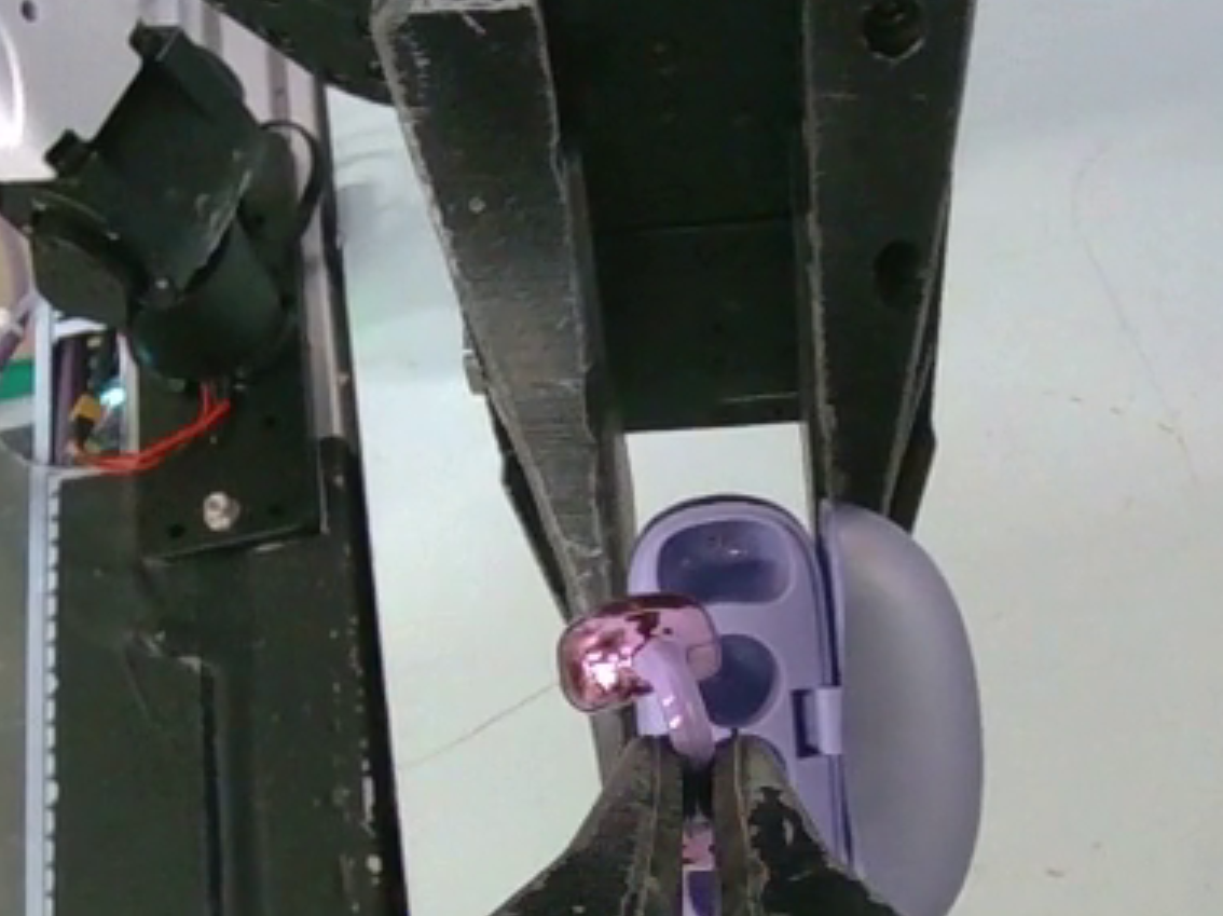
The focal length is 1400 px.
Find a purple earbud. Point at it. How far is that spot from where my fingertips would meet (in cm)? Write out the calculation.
Where the fingertips would meet: pixel (702, 765), depth ~ 14.9 cm
Purple earbud: pixel (642, 648), depth ~ 14.6 cm
Forward = object depth - fingertip depth = 14.6 - 14.9 = -0.3 cm
Right of the fingertips ~ -0.6 cm
Down from the fingertips ~ -1.2 cm
Total distance = sqrt(forward**2 + right**2 + down**2) = sqrt((-0.3)**2 + (-0.6)**2 + (-1.2)**2) = 1.4 cm
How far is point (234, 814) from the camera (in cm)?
49.9
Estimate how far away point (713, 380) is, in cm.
24.0
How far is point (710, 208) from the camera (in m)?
0.21
